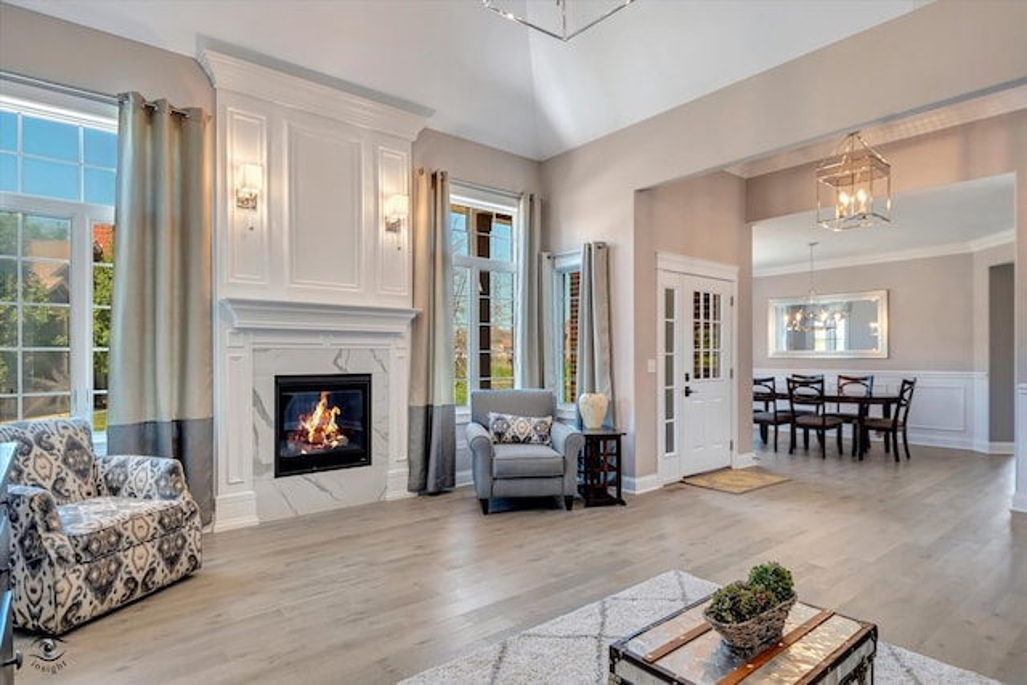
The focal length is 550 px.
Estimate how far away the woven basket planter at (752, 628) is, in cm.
153.4
